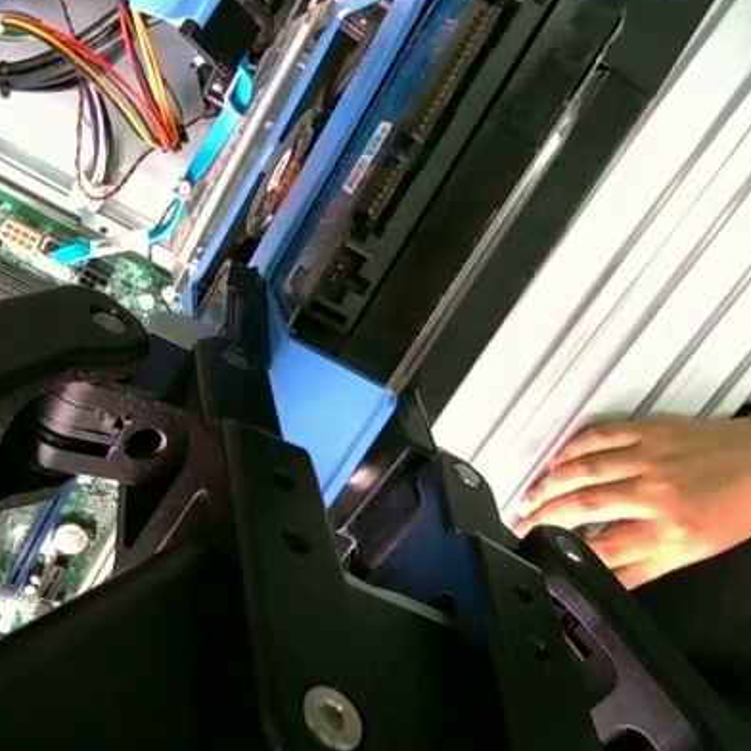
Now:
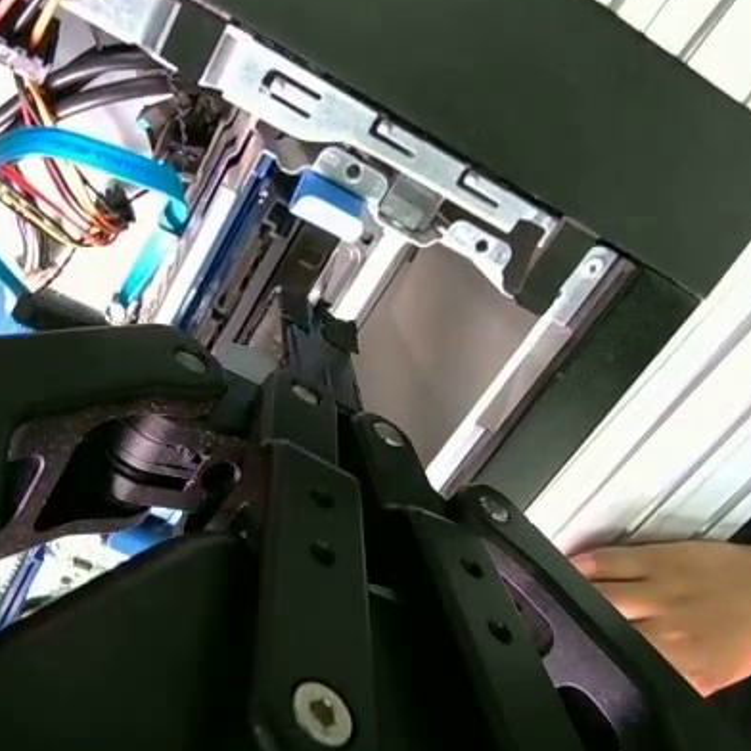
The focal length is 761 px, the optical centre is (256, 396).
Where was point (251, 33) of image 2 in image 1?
out of view
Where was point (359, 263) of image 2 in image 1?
hidden
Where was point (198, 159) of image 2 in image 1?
hidden
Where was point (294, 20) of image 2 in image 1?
out of view
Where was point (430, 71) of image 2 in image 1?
out of view
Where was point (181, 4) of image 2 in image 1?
out of view
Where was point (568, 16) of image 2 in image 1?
out of view
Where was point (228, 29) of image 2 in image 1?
out of view
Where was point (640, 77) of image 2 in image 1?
out of view
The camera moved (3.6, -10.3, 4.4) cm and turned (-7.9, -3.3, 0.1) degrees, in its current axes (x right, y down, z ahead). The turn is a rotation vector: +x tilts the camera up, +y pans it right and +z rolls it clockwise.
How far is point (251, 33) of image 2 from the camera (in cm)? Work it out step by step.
Match in image 1: out of view, so can't triangulate
Depth ≈ 14.5 cm
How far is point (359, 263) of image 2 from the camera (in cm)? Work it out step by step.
Match in image 1: hidden, so can't triangulate
Depth ≈ 34.3 cm
